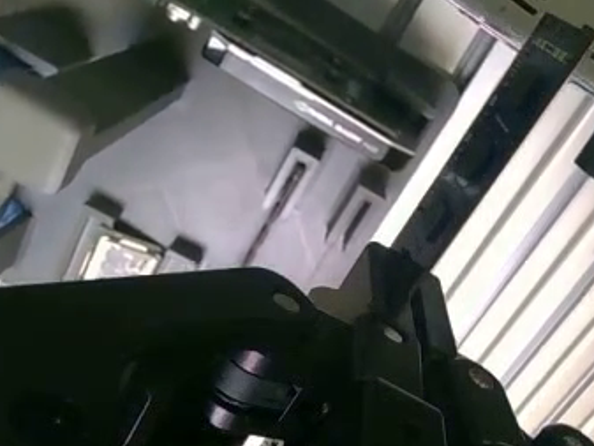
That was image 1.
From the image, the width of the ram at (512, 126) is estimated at 0.4 inches.
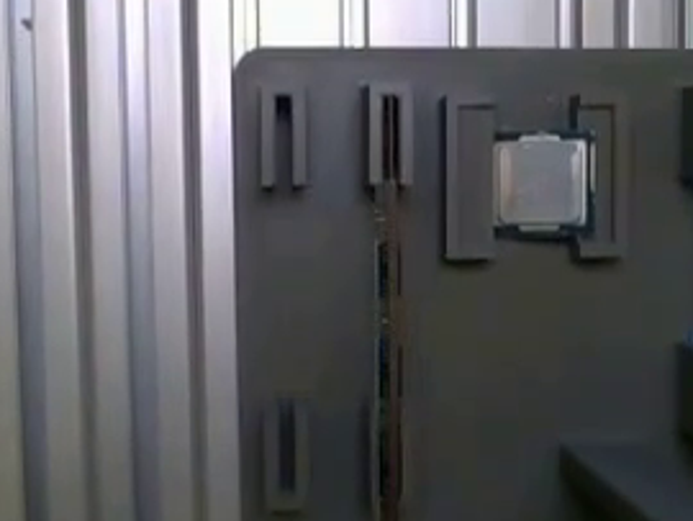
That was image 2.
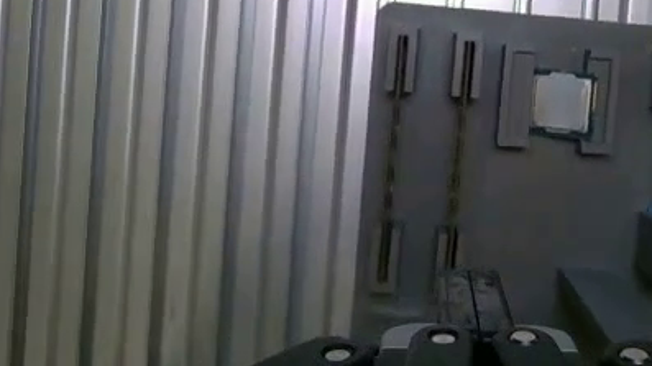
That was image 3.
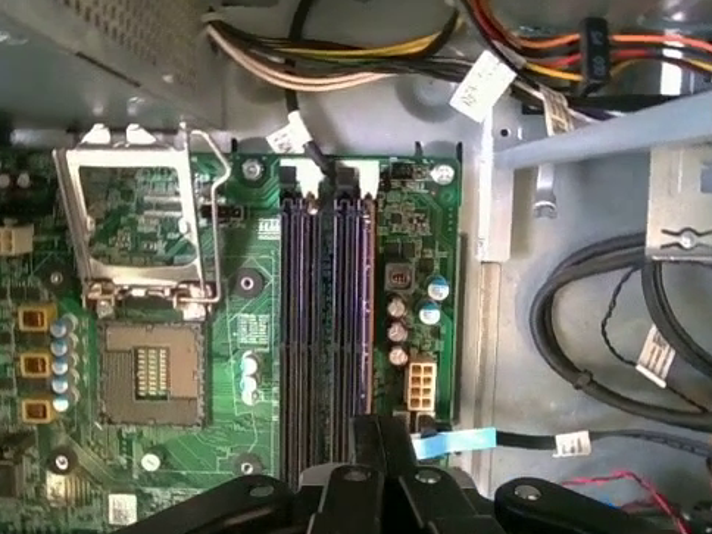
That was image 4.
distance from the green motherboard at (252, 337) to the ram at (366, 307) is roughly 1.9 inches
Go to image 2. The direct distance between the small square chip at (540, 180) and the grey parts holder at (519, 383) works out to 2.9 inches.
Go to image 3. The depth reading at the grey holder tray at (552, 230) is 14.6 inches.
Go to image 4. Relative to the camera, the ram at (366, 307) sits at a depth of 8.2 inches.
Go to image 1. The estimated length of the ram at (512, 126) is 2.2 inches.
